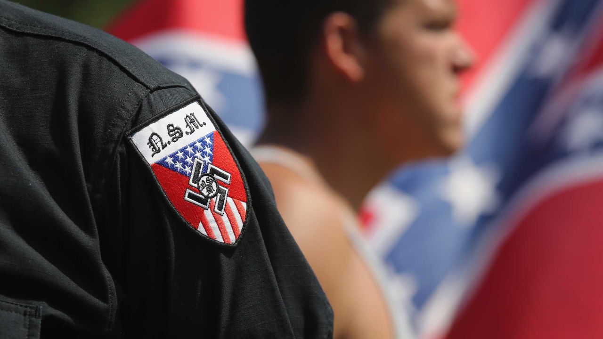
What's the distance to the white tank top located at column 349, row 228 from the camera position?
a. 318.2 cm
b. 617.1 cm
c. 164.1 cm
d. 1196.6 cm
c. 164.1 cm
